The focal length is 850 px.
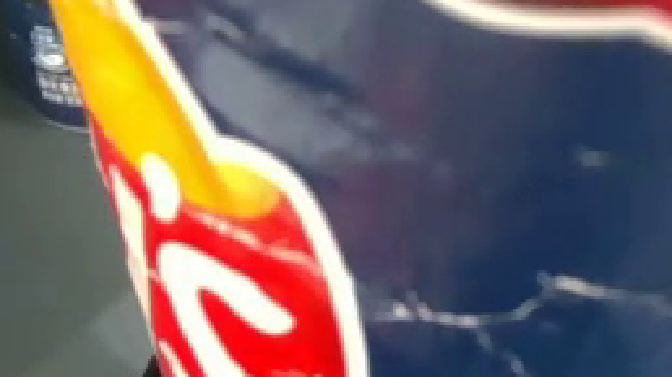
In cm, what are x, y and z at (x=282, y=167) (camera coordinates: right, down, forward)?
(-0.3, -0.1, 4.2)

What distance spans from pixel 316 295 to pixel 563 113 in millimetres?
16

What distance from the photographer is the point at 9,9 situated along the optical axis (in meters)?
0.291

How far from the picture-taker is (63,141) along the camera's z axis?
331 millimetres

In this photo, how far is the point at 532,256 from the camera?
41mm

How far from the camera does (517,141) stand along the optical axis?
39 mm

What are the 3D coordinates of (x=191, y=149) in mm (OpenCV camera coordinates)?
(-7, -2, 44)

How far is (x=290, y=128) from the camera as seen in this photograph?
4.1cm

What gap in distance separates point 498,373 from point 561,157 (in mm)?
13

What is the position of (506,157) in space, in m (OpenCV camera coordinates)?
(0.008, -0.001, 0.039)

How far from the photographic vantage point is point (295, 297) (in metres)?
0.046

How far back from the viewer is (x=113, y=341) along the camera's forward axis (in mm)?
284

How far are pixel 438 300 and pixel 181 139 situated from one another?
0.015 meters

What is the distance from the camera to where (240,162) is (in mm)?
43

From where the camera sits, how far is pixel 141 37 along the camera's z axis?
0.042 metres

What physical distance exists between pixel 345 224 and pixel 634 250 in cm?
1.4

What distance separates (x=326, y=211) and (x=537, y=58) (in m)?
0.012
